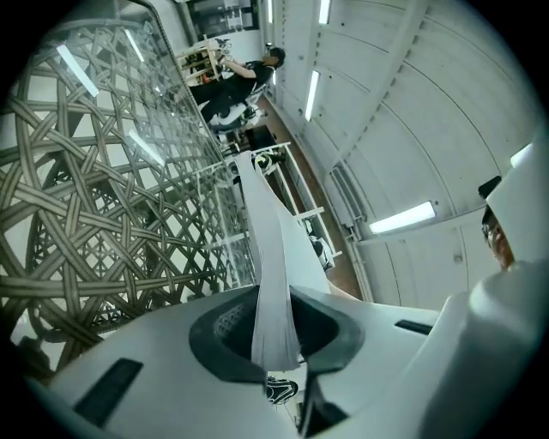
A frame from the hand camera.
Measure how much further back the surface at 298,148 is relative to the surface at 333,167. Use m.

0.59 meters

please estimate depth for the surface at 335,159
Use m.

3.15 meters

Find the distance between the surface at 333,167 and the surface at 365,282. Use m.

3.34 meters

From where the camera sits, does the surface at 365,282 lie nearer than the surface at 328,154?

yes

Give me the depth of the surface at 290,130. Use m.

3.90 meters

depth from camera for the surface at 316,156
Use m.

3.79 meters

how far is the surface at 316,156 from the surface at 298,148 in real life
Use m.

0.63 meters

